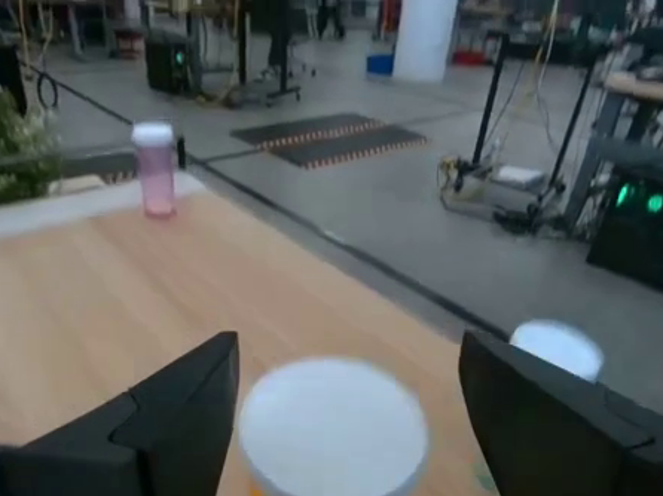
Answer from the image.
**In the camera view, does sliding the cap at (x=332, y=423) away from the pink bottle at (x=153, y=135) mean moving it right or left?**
Right

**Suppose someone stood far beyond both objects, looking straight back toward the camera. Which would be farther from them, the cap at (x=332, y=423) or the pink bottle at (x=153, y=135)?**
The cap

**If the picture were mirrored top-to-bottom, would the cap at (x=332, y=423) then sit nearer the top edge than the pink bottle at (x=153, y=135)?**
Yes

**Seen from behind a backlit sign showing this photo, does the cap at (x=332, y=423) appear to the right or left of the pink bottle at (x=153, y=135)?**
Left

